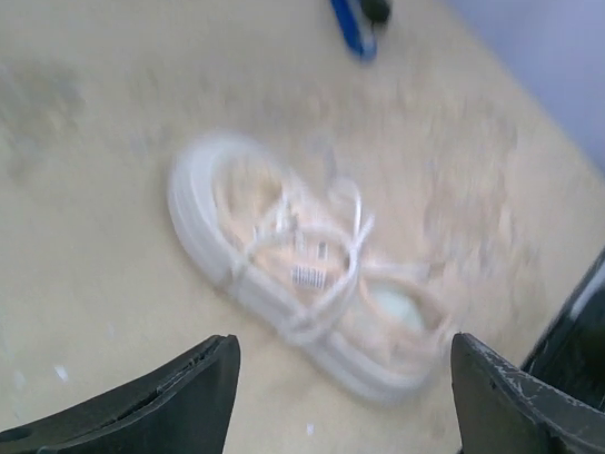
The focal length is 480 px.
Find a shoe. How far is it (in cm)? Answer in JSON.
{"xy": [274, 243], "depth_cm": 32.9}
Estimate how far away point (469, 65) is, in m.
0.622
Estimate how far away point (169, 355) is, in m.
0.325
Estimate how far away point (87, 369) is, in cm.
30.0
